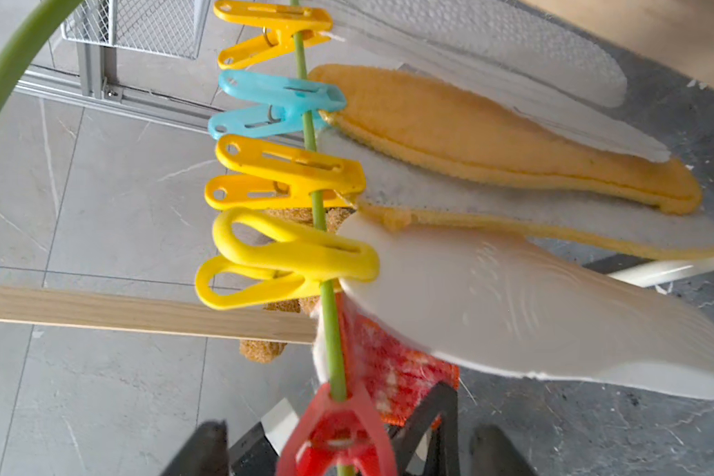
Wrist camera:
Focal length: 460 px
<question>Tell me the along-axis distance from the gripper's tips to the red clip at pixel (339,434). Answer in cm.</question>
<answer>3.0 cm</answer>
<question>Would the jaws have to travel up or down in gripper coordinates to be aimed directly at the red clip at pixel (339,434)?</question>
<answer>down</answer>
